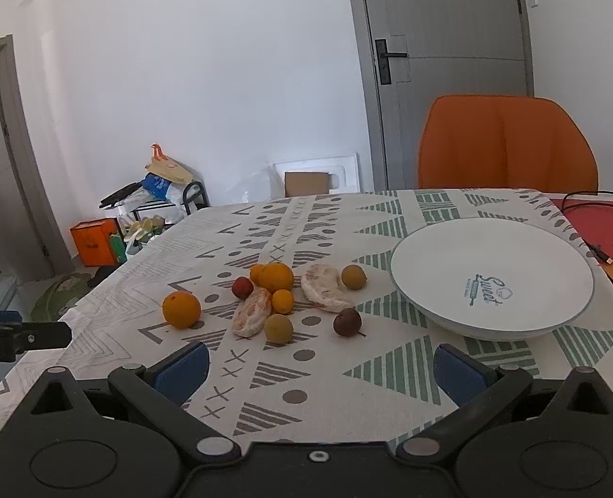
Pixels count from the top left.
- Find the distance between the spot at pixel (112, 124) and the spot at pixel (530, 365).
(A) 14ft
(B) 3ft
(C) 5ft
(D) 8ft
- D
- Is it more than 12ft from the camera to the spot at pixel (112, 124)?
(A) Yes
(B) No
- B
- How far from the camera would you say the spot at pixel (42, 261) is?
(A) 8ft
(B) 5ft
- A
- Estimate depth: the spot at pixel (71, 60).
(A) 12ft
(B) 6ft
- B
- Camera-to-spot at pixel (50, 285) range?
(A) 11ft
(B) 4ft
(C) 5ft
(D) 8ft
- D
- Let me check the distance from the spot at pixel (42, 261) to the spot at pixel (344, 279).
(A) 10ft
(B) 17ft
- A
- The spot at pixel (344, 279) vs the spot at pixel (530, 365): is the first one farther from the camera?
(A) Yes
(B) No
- A
